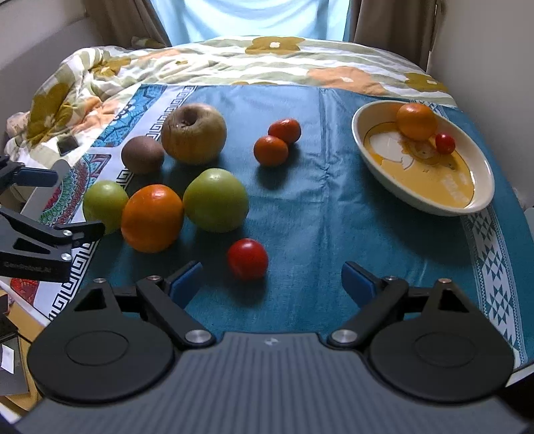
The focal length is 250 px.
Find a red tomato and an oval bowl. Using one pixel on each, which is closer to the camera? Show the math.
Red tomato: at (248, 259), depth ≈ 18.3 cm
Oval bowl: at (481, 197), depth ≈ 21.2 cm
Comparison: 18.3 < 21.2
Closer: red tomato
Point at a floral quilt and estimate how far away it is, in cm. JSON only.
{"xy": [234, 63], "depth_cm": 93.8}
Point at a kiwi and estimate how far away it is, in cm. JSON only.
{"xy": [143, 154], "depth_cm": 25.3}
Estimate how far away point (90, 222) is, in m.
0.16
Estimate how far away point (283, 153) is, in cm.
25.9
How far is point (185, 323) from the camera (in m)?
0.06
